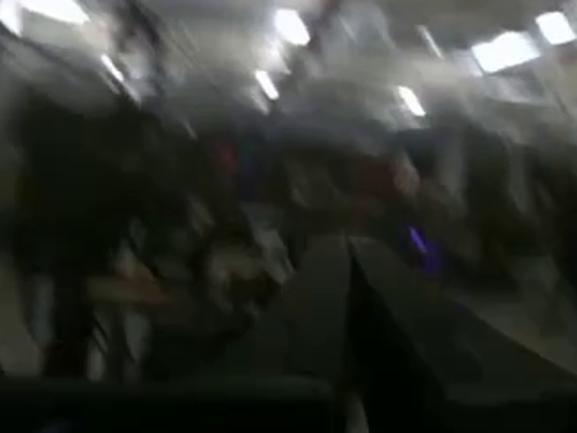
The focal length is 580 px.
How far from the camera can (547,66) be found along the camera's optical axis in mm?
3967

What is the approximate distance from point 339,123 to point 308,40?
0.59m

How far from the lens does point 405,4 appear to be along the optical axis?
149.41 inches

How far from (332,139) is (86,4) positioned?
1756 mm

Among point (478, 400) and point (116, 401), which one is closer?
point (116, 401)

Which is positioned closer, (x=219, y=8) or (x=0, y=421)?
(x=0, y=421)

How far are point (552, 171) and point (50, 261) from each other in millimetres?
3377

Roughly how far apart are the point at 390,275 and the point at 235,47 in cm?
381.7

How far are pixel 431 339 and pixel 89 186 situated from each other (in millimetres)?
2658

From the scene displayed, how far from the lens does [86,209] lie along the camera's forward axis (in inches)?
97.06

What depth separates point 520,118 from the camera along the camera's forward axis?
13.180ft

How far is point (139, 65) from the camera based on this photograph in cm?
349.2

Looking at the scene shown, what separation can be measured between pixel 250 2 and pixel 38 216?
207.8 cm

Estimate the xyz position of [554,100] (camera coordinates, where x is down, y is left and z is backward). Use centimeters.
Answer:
(-80.8, -185.5, -401.2)

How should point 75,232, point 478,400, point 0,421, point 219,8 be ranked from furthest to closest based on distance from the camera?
point 219,8
point 75,232
point 478,400
point 0,421

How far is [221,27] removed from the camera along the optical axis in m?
3.68

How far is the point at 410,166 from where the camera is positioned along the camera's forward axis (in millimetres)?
3968

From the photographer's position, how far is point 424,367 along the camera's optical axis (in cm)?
6.7

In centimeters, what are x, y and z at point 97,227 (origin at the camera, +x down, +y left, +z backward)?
(4.3, 79.9, -241.8)

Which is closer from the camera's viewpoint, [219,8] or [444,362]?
[444,362]

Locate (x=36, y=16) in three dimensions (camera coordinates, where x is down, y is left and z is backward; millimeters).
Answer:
(-1183, 1498, -3342)

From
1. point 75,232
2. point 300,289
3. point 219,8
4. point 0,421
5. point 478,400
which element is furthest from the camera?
point 219,8

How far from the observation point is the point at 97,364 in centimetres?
219.8
